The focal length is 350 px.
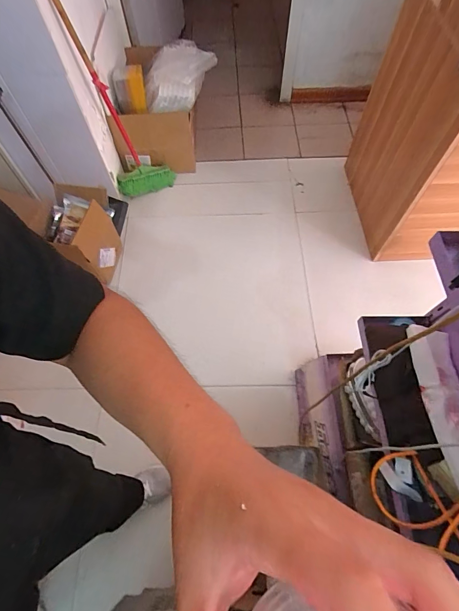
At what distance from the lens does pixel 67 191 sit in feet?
3.968

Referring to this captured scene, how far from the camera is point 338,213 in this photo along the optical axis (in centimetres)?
152.5

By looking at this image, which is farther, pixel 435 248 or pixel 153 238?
pixel 153 238

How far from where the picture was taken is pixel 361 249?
1.493m

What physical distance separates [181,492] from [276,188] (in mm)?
1582

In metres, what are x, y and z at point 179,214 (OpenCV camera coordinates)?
(-0.235, -0.434, 1.574)

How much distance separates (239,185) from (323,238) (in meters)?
0.464

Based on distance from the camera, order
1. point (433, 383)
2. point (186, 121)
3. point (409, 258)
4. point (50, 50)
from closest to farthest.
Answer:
1. point (433, 383)
2. point (50, 50)
3. point (186, 121)
4. point (409, 258)

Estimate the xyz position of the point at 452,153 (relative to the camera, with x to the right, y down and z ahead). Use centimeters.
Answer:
(62.0, -42.9, 95.6)

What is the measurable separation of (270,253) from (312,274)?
0.214m

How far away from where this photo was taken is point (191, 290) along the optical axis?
59.87 inches

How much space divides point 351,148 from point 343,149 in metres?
0.040

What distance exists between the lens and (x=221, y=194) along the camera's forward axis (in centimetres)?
158.8

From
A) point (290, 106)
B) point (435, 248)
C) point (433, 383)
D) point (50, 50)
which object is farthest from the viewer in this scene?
point (290, 106)

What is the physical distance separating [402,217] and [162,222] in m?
0.981

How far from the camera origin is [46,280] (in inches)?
11.49

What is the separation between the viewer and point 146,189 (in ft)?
5.024

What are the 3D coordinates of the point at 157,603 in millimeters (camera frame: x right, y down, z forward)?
(-164, 665, 819)

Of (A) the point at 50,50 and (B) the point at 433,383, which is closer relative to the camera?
(B) the point at 433,383

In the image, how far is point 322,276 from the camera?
5.047 feet

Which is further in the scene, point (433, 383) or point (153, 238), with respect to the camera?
point (153, 238)

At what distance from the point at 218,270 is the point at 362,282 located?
0.615 meters

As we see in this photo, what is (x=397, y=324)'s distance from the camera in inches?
31.30
